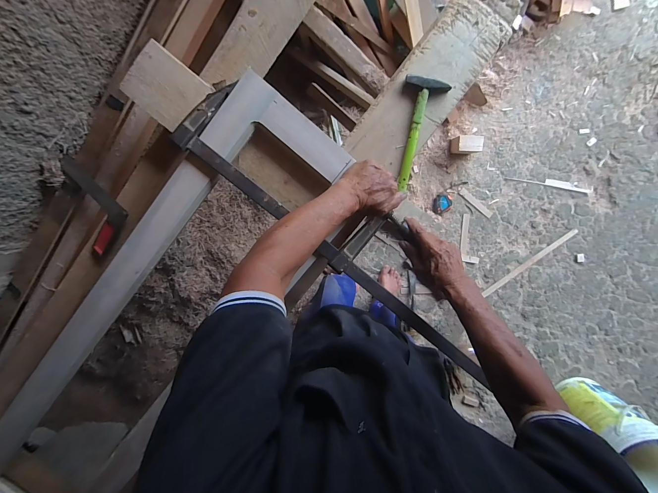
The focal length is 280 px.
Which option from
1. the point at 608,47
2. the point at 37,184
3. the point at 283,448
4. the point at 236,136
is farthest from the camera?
the point at 608,47

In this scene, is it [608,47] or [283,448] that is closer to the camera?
[283,448]

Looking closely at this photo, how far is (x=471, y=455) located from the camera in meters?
0.257

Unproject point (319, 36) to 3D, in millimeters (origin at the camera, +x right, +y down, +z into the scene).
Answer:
(-22, -501, 673)

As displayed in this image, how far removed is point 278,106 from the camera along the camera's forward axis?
0.513 m

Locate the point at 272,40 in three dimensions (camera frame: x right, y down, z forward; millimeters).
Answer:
(-126, -456, 624)

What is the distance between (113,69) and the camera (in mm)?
706

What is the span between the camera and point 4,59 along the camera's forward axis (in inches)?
20.90

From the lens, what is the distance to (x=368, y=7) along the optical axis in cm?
90.2

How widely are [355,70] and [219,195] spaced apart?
2.338 feet

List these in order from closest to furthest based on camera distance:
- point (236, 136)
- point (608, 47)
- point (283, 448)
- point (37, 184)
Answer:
point (283, 448), point (236, 136), point (37, 184), point (608, 47)

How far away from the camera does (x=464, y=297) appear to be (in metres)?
0.493

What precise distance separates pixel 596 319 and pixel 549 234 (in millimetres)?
457

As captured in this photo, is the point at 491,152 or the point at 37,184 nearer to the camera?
the point at 37,184

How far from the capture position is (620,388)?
4.277 feet

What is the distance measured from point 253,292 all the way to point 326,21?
685 mm

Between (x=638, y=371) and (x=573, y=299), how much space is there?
0.463 meters

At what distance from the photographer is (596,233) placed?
1226mm

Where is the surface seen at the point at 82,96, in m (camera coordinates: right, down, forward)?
(-0.600, -0.365, 0.685)

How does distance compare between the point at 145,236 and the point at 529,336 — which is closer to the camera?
the point at 145,236

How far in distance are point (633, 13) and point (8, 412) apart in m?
2.352

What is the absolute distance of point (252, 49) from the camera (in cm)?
58.7

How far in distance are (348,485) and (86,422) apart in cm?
166.0
